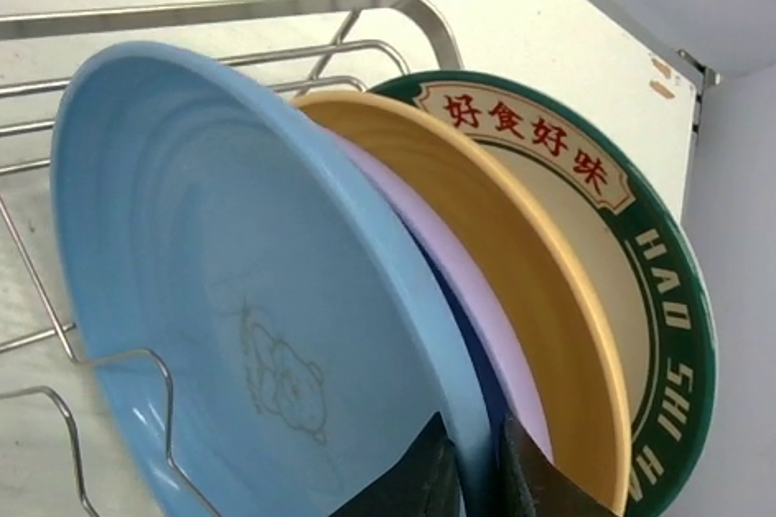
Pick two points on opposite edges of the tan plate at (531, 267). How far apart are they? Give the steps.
Physical span ~ 12.1 cm
Edge pixels: (375, 95), (630, 448)
Apparent span = sqrt((630 - 375)**2 + (448 - 95)**2) = 435 px
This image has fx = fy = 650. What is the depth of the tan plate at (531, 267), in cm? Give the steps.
Depth = focal length * physical span / apparent span = 650 * 12.1 / 435 = 18.1 cm
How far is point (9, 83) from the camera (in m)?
0.256
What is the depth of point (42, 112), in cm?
26.3
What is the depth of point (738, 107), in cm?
57.4
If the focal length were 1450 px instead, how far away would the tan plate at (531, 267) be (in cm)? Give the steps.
Depth = focal length * physical span / apparent span = 1450 * 12.1 / 435 = 40.3 cm
